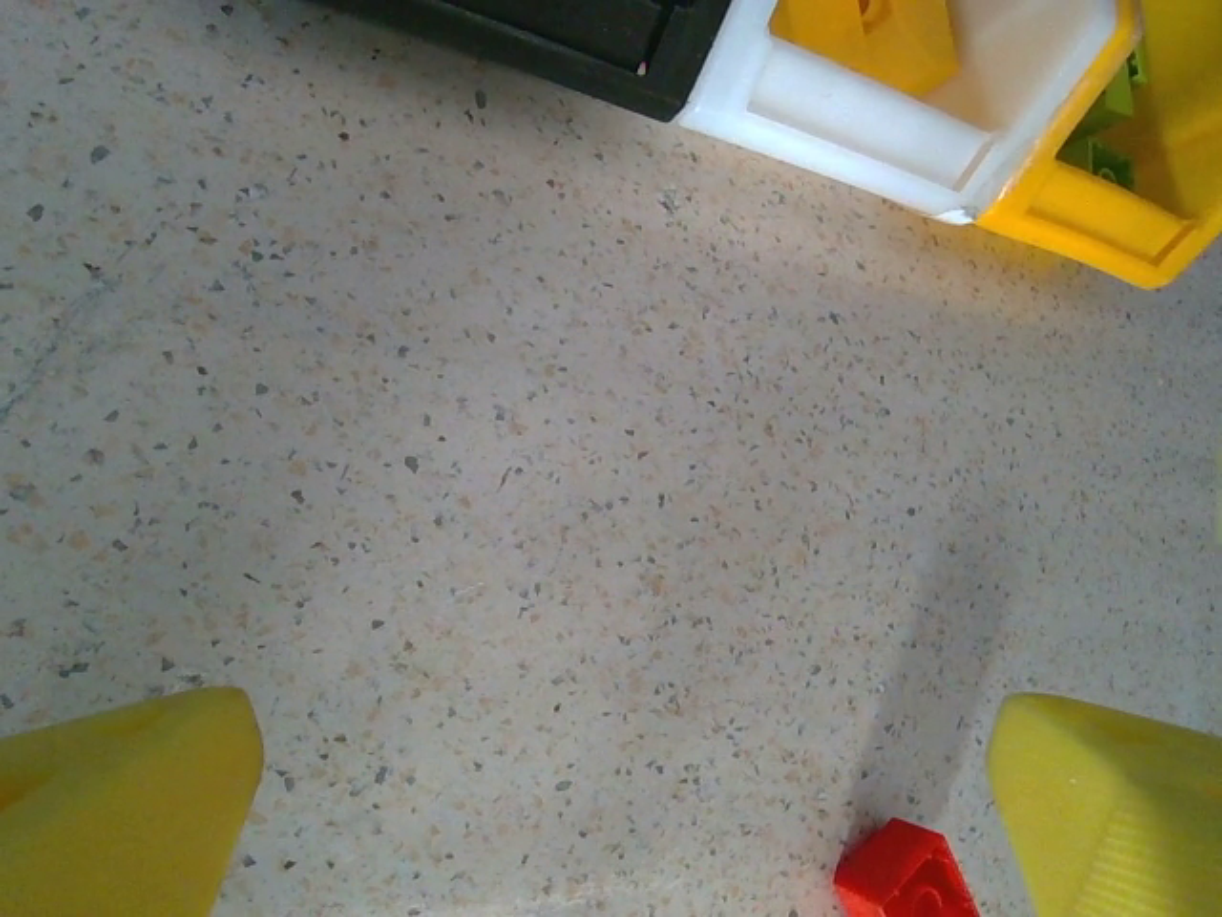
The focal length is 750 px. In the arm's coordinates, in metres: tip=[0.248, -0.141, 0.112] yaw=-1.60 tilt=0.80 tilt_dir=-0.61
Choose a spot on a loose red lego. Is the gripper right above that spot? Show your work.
Loose red lego: at (902, 881)
Spot straight below the gripper: (418, 658)
Error right in the picture: about 0.136 m
Error up in the picture: about -0.067 m
Picture right, in the arm's axes = (cos(yaw), sin(yaw)) = (cos(-1.60), sin(-1.60)) = (-0.029, -1.000)
Picture up, in the arm's axes = (-sin(yaw), cos(yaw)) = (1.000, -0.029)
Move = error right * picture right + error up * picture up = 0.136 * (-0.029, -1.000) + (-0.067) * (1.000, -0.029) = (-0.071, -0.134) m
New position = tip + move = (0.248, -0.141) + (-0.071, -0.134) = (0.177, -0.275) m
Distance to move = sqrt((-0.071)^2 + (-0.134)^2) = 0.152 m
Lined up (within 0.02 m)? 0.152 >= 0.02, so no
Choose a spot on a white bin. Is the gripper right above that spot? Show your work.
White bin: at (841, 119)
Spot straight below the gripper: (418, 658)
Error right in the picture: about 0.107 m
Error up in the picture: about 0.154 m
Picture right, in the arm's axes = (cos(yaw), sin(yaw)) = (cos(-1.60), sin(-1.60)) = (-0.029, -1.000)
Picture up, in the arm's axes = (-sin(yaw), cos(yaw)) = (1.000, -0.029)
Move = error right * picture right + error up * picture up = 0.107 * (-0.029, -1.000) + 0.154 * (1.000, -0.029) = (0.151, -0.111) m
New position = tip + move = (0.248, -0.141) + (0.151, -0.111) = (0.399, -0.252) m
Distance to move = sqrt(0.151^2 + (-0.111)^2) = 0.187 m
Lined up (within 0.02 m)? 0.187 >= 0.02, so no
